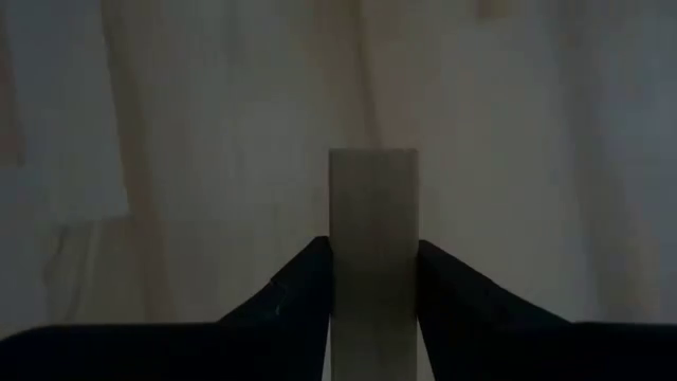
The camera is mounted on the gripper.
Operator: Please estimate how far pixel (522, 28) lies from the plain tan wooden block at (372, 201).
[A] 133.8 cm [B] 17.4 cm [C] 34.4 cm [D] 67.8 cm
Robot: [B] 17.4 cm
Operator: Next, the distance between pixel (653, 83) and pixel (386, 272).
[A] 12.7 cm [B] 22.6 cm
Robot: [B] 22.6 cm
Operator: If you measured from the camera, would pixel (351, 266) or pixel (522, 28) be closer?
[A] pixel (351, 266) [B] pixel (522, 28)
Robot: [A] pixel (351, 266)
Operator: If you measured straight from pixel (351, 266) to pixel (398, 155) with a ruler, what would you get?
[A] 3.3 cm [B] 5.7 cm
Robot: [A] 3.3 cm
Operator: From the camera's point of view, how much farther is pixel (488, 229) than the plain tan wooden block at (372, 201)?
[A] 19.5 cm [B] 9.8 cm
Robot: [B] 9.8 cm
